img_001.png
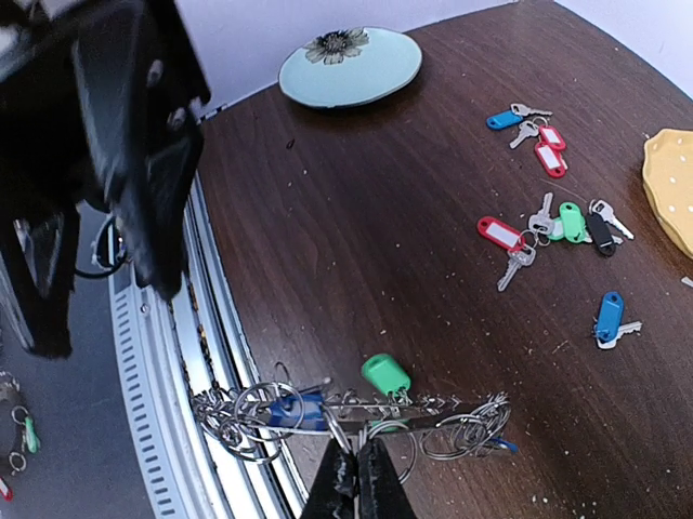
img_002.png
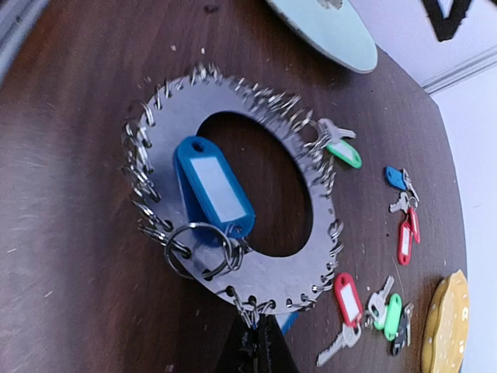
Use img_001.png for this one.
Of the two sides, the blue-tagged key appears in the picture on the right.
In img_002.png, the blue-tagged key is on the right.
